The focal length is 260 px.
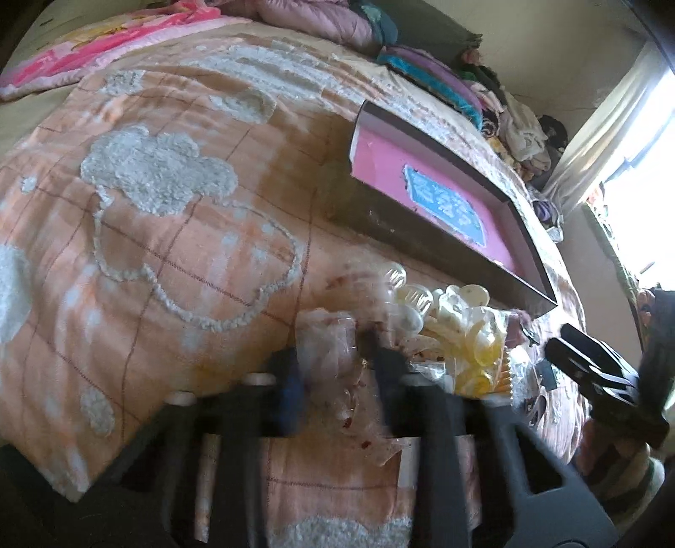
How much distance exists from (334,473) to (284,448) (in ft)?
0.101

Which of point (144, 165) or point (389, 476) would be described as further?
point (144, 165)

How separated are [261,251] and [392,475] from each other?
0.154 m

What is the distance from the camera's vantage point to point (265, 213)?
0.163m

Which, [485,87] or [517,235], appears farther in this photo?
[485,87]

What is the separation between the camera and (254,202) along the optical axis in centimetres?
16.2

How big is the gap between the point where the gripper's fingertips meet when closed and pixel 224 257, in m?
0.074

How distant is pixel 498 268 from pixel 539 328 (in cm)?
16.3

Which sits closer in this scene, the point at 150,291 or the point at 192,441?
the point at 192,441

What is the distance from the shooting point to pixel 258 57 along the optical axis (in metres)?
0.343

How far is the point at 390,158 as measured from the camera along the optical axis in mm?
293

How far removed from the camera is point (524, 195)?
650 mm

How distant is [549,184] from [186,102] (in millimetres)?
2095

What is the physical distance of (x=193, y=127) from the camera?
0.177 m

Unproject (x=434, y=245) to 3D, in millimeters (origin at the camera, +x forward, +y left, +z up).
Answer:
(191, -75, 18)

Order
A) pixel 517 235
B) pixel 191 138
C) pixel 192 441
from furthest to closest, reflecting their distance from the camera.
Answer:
pixel 517 235
pixel 191 138
pixel 192 441

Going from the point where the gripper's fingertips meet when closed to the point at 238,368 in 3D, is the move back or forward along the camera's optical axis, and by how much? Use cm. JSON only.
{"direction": "back", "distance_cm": 2.0}

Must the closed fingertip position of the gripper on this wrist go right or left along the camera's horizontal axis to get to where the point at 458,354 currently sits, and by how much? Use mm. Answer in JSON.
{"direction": "right", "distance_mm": 78}

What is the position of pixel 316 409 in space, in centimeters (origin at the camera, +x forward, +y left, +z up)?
(11.7, 1.0, -7.1)

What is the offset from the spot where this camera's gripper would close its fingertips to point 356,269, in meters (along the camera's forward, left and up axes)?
(0.020, -0.012, 0.034)

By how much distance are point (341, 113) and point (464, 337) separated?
0.315 metres

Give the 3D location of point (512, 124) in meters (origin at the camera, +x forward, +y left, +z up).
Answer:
(1.251, -1.183, 0.968)

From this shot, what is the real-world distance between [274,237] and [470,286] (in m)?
0.139

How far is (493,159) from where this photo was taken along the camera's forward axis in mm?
643

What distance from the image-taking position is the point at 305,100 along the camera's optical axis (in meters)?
0.294

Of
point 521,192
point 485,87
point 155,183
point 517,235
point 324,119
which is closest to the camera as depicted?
point 155,183

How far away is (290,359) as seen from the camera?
0.093 meters
